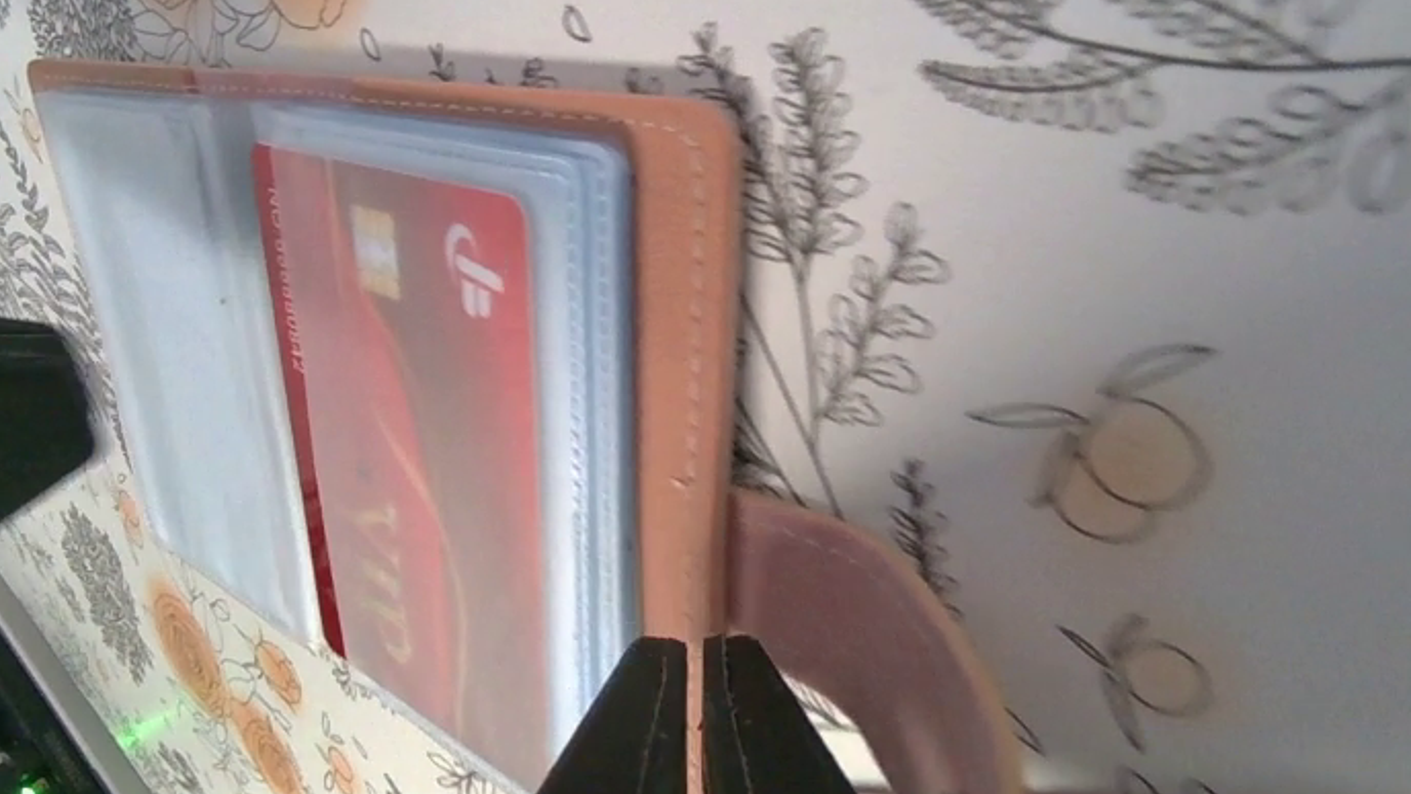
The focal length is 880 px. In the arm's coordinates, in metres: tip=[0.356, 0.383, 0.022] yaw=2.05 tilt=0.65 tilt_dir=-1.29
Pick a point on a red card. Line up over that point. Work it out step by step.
Red card: at (398, 249)
Going straight down, the gripper lands at: (759, 636)
Error right in the picture ≈ -0.045 m
Error up in the picture ≈ 0.043 m
Picture right, in the arm's axes = (cos(yaw), sin(yaw)) = (cos(2.05), sin(2.05)) = (-0.461, 0.887)
Picture up, in the arm's axes = (-sin(yaw), cos(yaw)) = (-0.887, -0.461)
Move = error right × picture right + error up × picture up = -0.045 × (-0.461, 0.887) + 0.043 × (-0.887, -0.461) = (-0.017, -0.060) m
Goal = tip + move = (0.356, 0.383) + (-0.017, -0.060) = (0.339, 0.323) m
Distance to move = √((-0.017)² + (-0.060)²) = 0.062 m
Lined up already (within 0.02 m)? 0.062 ≥ 0.02, so no
